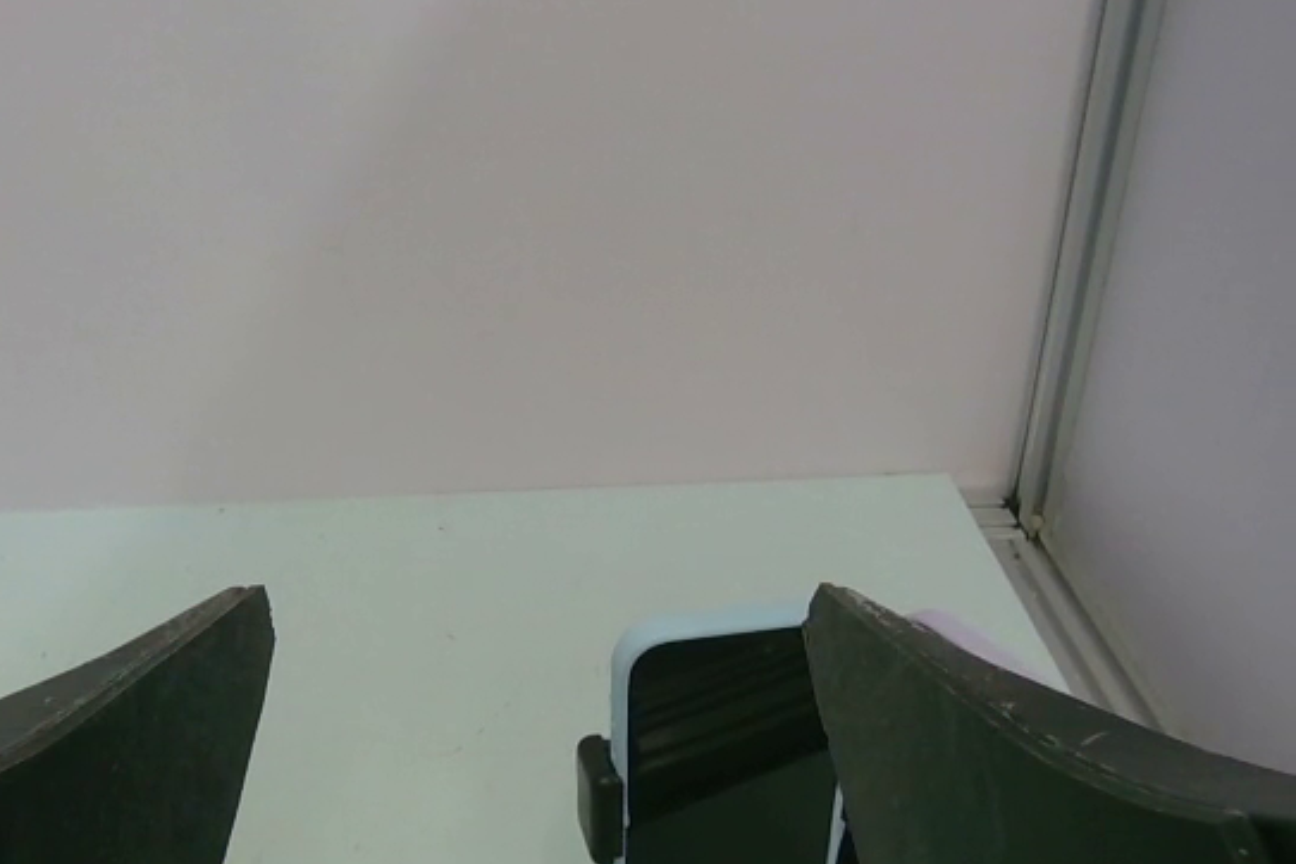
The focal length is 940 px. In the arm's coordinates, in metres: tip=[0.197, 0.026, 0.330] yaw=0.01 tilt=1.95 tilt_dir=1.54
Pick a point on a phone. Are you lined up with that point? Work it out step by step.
Phone: pixel (719, 750)
Going straight down, the gripper lands: below the image
Error right in the image ≈ 0.040 m
Error up in the image ≈ 0.079 m
Image right, in the arm's axes = (cos(yaw), sin(yaw)) = (cos(0.01), sin(0.01)) = (1.000, 0.010)
Image up, in the arm's axes = (-sin(yaw), cos(yaw)) = (-0.010, 1.000)
Move = error right × image right + error up × image up = 0.040 × (1.000, 0.010) + 0.079 × (-0.010, 1.000) = (0.039, 0.079) m
Goal = tip + move = (0.197, 0.026) + (0.039, 0.079) = (0.236, 0.105) m
Length of the move = √(0.039² + 0.079²) = 0.088 m
Lined up (within 0.02 m)? 0.088 ≥ 0.02, so no
